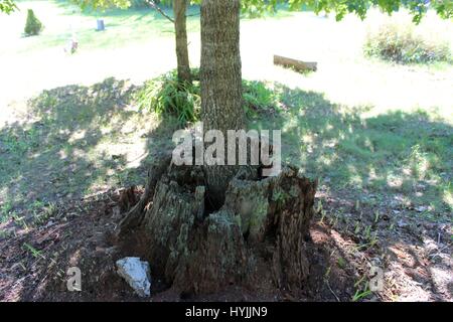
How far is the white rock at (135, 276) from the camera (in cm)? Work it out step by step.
Edges: (138, 257), (138, 296)
Actual size ≈ 26.5 cm
Size in the image = 296 − 257 = 39 px
Focal length ≈ 420 px
Distance = focal length × actual size ÷ size in the image = 420 × 26.5 ÷ 39 = 285.4 cm
